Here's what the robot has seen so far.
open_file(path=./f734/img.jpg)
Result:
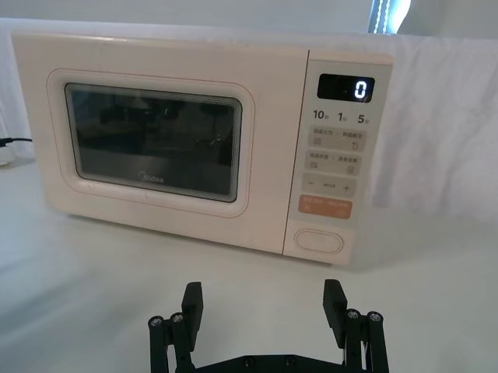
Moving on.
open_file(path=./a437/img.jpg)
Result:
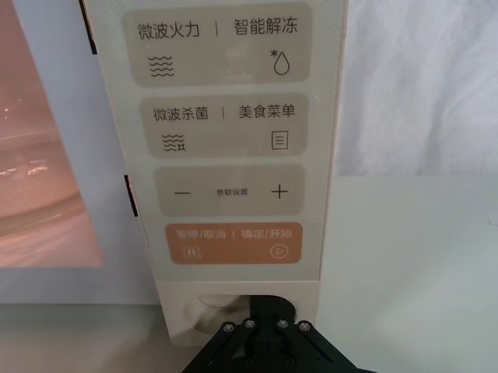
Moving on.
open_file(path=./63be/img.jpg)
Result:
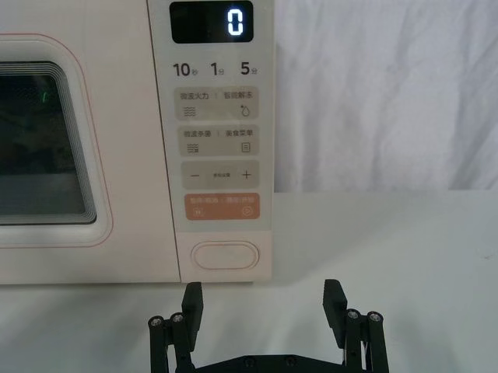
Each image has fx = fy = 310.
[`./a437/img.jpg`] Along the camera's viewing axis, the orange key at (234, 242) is 13.5 centimeters out.
